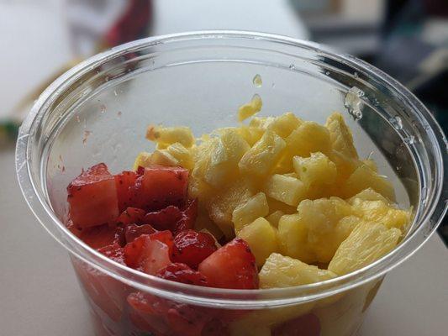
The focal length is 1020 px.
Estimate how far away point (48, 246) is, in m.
0.330
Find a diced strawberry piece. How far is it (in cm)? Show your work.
Position in the image: (93, 197)
Edges: (87, 227), (100, 163)
Size in the image = sqrt((100 - 87)^2 + (227 - 163)^2) = 65 px
Actual size ≈ 1.8 cm
Depth = focal length * actual size / size in the image = 1020 * 1.8 / 65 = 28.2 cm
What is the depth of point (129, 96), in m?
0.337
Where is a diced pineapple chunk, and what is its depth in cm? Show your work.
Position in the image: (290, 272)
Edges: (260, 271), (335, 275)
Size in the image = sqrt((335 - 260)^2 + (275 - 271)^2) = 75 px
Actual size ≈ 2.0 cm
Depth = focal length * actual size / size in the image = 1020 * 2.0 / 75 = 27.2 cm
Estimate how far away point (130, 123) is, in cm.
33.9
